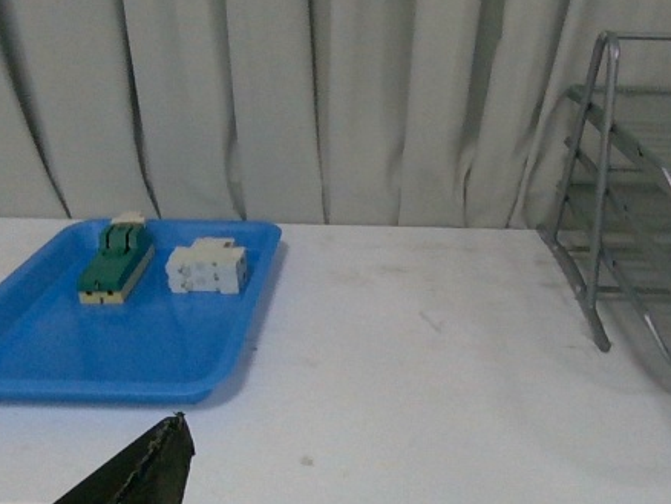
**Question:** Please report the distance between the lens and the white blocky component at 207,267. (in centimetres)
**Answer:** Depth: 64.7 cm.

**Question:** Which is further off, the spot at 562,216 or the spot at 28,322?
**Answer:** I'd go with the spot at 562,216.

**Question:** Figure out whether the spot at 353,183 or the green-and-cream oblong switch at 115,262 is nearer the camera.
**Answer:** The nearer one is the green-and-cream oblong switch at 115,262.

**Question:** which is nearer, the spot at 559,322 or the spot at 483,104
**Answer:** The spot at 559,322, I think.

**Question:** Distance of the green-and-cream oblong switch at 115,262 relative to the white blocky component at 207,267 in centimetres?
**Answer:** They're about 10.3 cm apart.

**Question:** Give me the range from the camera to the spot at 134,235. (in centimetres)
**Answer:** About 70.3 cm from the camera.

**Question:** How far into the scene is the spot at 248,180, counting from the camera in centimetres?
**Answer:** 78.0 cm.

